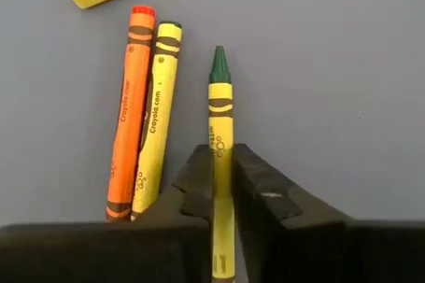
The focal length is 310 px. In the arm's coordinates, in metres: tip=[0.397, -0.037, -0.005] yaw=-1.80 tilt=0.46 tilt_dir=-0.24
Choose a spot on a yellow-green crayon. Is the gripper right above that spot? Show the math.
Yellow-green crayon: at (220, 124)
Where the gripper would land: (222, 165)
Gap right in the picture ~ -0.001 m
Gap up in the picture ~ 0.014 m
Picture right, in the arm's axes = (cos(yaw), sin(yaw)) = (cos(-1.80), sin(-1.80)) = (-0.227, -0.974)
Picture up, in the arm's axes = (-sin(yaw), cos(yaw)) = (0.974, -0.227)
Move = gap right * picture right + gap up * picture up = -0.001 * (-0.227, -0.974) + 0.014 * (0.974, -0.227) = (0.014, -0.002) m
Goal = tip + move = (0.397, -0.037) + (0.014, -0.002) = (0.411, -0.039) m
Distance to move = sqrt(0.014**2 + (-0.002)**2) = 0.014 m
Lined up (within 0.02 m)? 0.014 < 0.02, so yes
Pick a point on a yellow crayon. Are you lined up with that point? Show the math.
Yellow crayon: at (154, 109)
Where the gripper would land: (222, 165)
Gap right in the picture ~ -0.023 m
Gap up in the picture ~ 0.019 m
Picture right, in the arm's axes = (cos(yaw), sin(yaw)) = (cos(-1.80), sin(-1.80)) = (-0.227, -0.974)
Picture up, in the arm's axes = (-sin(yaw), cos(yaw)) = (0.974, -0.227)
Move = gap right * picture right + gap up * picture up = -0.023 * (-0.227, -0.974) + 0.019 * (0.974, -0.227) = (0.024, 0.018) m
Goal = tip + move = (0.397, -0.037) + (0.024, 0.018) = (0.421, -0.019) m
Distance to move = sqrt(0.024**2 + 0.018**2) = 0.030 m
Lined up (within 0.02 m)? 0.030 >= 0.02, so no
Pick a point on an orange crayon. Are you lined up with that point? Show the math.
Orange crayon: at (129, 115)
Where the gripper would land: (222, 165)
Gap right in the picture ~ -0.032 m
Gap up in the picture ~ 0.017 m
Picture right, in the arm's axes = (cos(yaw), sin(yaw)) = (cos(-1.80), sin(-1.80)) = (-0.227, -0.974)
Picture up, in the arm's axes = (-sin(yaw), cos(yaw)) = (0.974, -0.227)
Move = gap right * picture right + gap up * picture up = -0.032 * (-0.227, -0.974) + 0.017 * (0.974, -0.227) = (0.024, 0.027) m
Goal = tip + move = (0.397, -0.037) + (0.024, 0.027) = (0.421, -0.010) m
Distance to move = sqrt(0.024**2 + 0.027**2) = 0.036 m
Lined up (within 0.02 m)? 0.036 >= 0.02, so no
